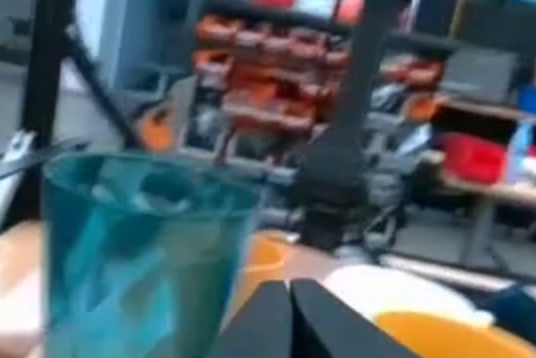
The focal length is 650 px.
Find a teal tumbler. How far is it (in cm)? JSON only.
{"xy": [151, 293], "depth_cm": 23.8}
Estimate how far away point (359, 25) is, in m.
0.746
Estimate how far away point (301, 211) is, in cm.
76.9
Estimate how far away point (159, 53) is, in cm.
510.7
